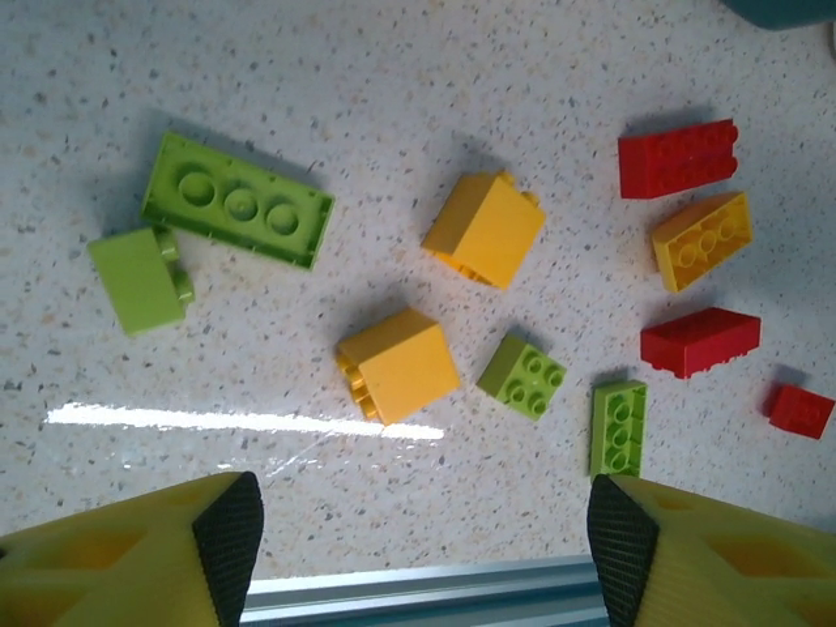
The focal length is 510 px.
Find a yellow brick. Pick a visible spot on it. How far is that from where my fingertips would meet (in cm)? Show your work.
Where the fingertips would meet: pixel (424, 499), depth: about 9.3 cm
Yellow brick: pixel (483, 234), depth: about 21.0 cm
Forward = object depth - fingertip depth = 21.0 - 9.3 = 11.7 cm
Right of the fingertips: about 2.6 cm
Down from the fingertips: about -6.6 cm
Total distance = sqrt(forward^2 + right^2 + down^2) = sqrt(11.7^2 + 2.6^2 + (-6.6)^2) = 13.7 cm
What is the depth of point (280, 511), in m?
0.234
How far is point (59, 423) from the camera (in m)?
0.189
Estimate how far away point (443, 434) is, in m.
0.261
